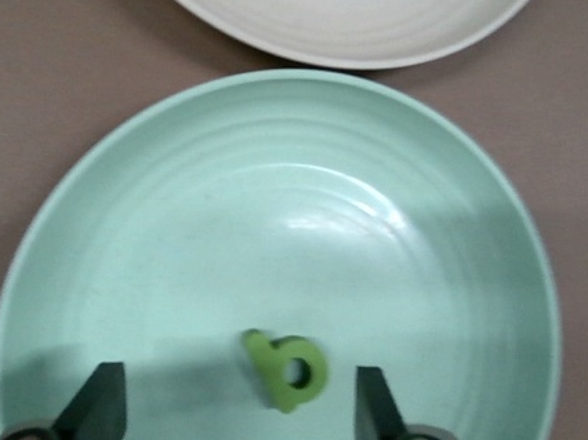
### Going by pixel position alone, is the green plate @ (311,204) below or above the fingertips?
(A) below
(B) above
B

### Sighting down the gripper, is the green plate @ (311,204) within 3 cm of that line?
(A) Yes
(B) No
B

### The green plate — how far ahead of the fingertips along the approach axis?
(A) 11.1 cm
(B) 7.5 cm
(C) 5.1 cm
C

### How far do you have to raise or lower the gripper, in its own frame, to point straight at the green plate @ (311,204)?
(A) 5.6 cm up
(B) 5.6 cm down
A

